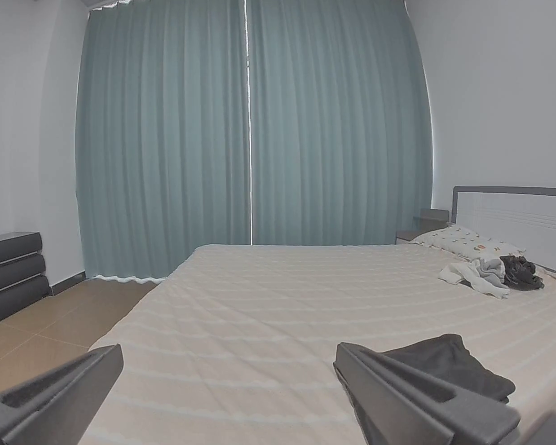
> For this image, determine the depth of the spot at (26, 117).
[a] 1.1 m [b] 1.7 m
[a]
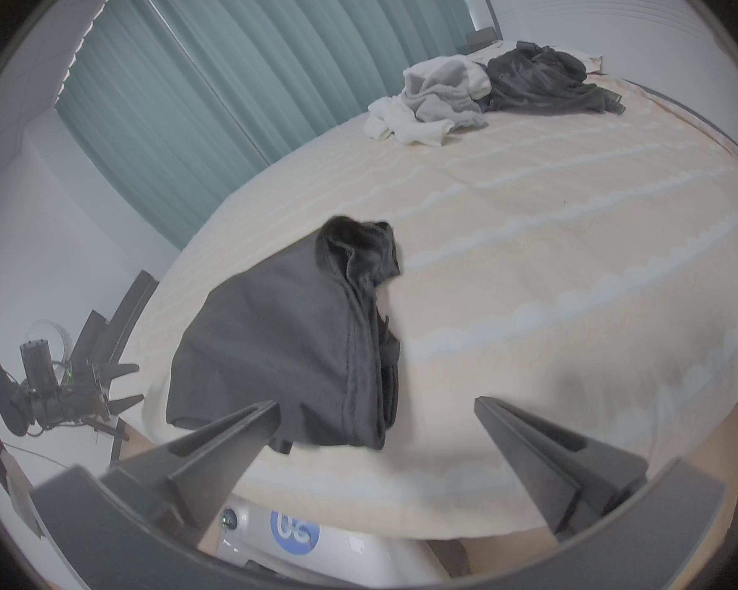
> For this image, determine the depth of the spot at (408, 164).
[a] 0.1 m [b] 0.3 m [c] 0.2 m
[b]
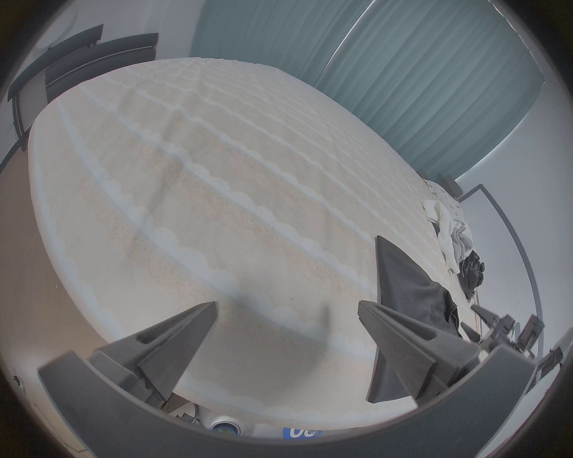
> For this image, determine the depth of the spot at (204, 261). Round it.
0.1 m
